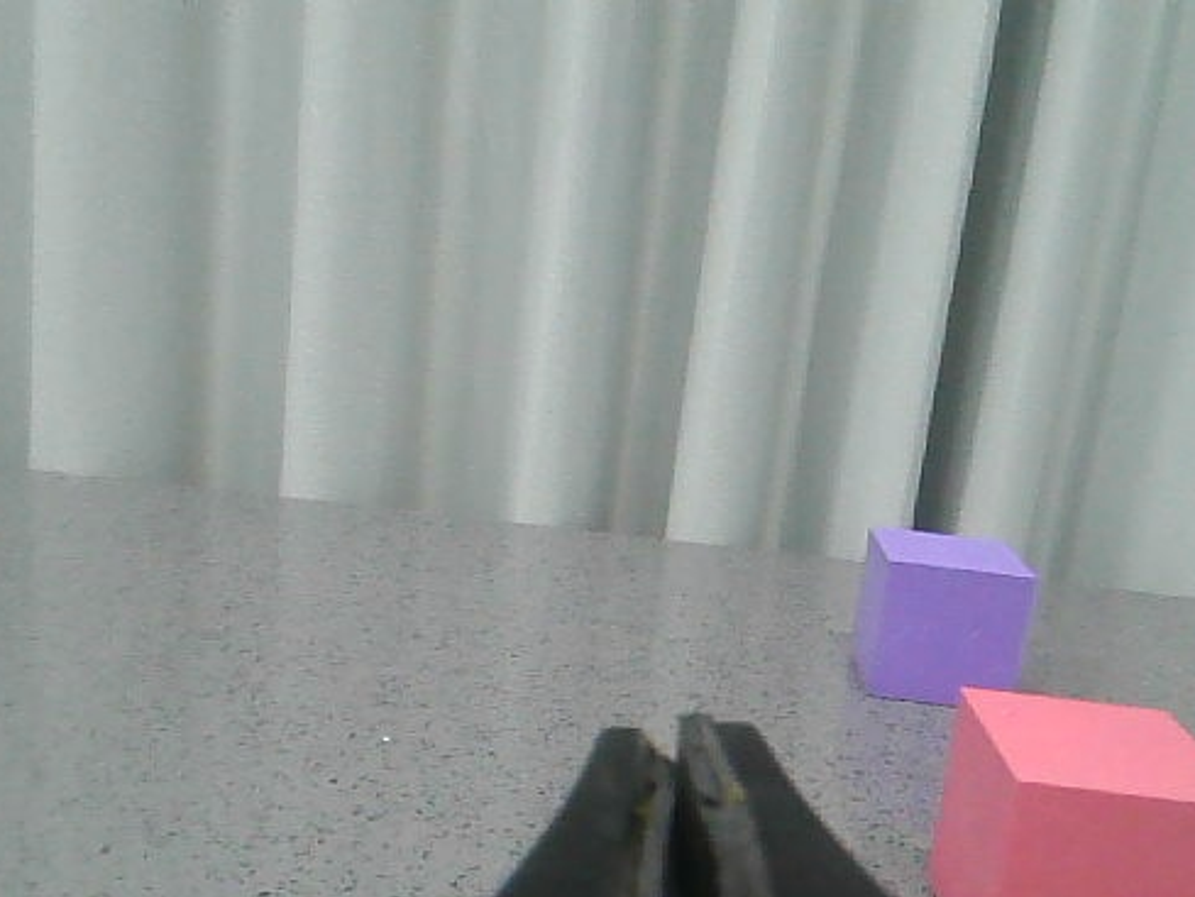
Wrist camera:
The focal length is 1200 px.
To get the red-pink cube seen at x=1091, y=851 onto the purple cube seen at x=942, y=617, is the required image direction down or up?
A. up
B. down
A. up
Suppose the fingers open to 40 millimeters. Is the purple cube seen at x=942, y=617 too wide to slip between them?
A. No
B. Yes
B. Yes
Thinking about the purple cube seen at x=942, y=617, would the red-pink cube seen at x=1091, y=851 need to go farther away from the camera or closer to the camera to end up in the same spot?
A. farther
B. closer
A. farther
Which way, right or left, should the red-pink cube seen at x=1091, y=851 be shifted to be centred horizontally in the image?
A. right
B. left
B. left
